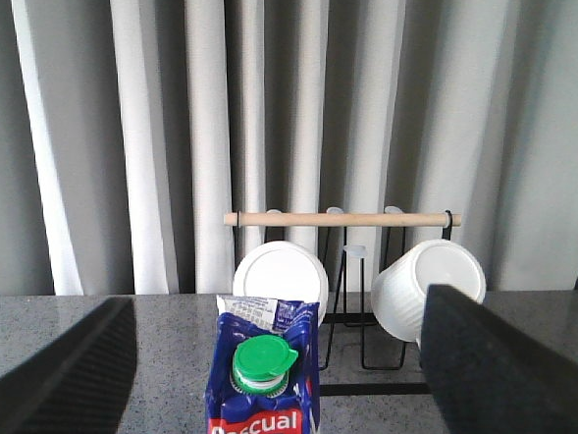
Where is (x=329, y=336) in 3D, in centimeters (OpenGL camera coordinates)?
(4.9, -14.4, -58.7)

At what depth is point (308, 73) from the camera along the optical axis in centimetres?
56.8

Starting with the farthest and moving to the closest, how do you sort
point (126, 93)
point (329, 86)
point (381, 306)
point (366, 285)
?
point (366, 285)
point (329, 86)
point (126, 93)
point (381, 306)

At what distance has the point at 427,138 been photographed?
0.64 metres

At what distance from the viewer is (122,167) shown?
64.9cm

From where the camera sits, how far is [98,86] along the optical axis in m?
0.60

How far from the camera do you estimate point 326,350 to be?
22.53 inches

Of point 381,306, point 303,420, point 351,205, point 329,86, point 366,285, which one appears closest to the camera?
point 303,420

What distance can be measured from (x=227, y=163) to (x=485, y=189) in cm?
36.6

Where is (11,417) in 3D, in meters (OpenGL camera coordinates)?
(-0.037, -0.027, -0.065)

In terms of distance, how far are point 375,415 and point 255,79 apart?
38.9cm

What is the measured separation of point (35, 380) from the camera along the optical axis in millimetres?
74

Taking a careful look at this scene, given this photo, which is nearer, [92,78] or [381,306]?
[381,306]

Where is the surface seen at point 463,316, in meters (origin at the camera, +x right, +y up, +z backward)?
(0.033, -0.019, -0.092)

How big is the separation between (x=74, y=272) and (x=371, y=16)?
0.50 meters

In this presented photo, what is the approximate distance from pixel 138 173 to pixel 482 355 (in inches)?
22.52

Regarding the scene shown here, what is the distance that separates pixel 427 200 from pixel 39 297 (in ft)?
1.80

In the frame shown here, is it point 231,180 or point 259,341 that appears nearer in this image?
point 259,341

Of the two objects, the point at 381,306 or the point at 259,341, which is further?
the point at 381,306

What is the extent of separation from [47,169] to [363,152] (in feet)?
1.28

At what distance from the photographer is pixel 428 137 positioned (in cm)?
63.4

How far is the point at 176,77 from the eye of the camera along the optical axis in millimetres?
601

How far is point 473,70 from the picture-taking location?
0.57 meters
